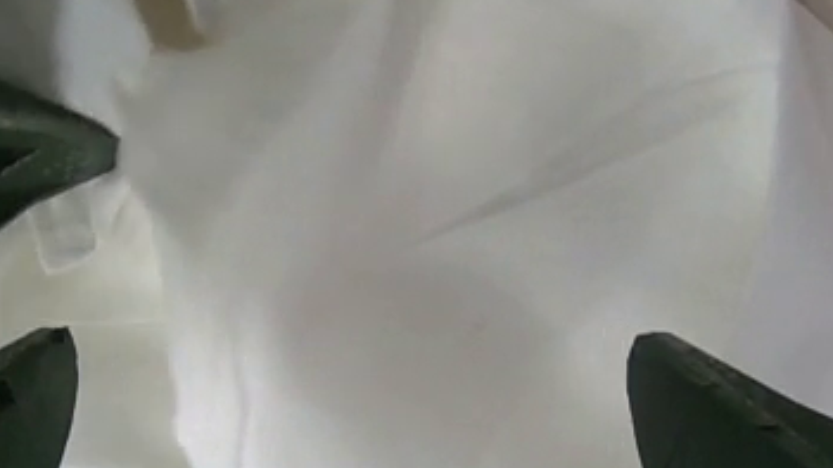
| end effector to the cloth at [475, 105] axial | 80 millimeters |
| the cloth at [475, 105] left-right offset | right by 27 millimeters |
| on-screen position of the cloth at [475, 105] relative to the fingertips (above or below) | above |
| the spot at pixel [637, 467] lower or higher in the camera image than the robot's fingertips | lower |
